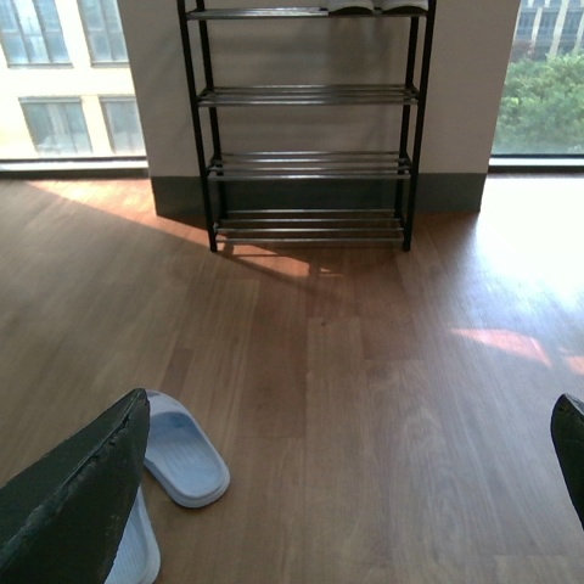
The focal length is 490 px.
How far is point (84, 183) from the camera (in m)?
1.72
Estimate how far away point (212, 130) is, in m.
1.25
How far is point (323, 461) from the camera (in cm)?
69.2
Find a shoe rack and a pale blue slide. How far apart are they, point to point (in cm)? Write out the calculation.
Shoe rack: pixel (226, 231), depth ≈ 132.5 cm
Pale blue slide: pixel (183, 459), depth ≈ 66.9 cm
Gap in the image plane ≈ 40.8 cm
Depth gap = 132.5 - 66.9 = 65.6 cm
Total distance = √(gap in the image plane² + depth gap²) = √(40.8² + 65.6²) = 77.3 cm
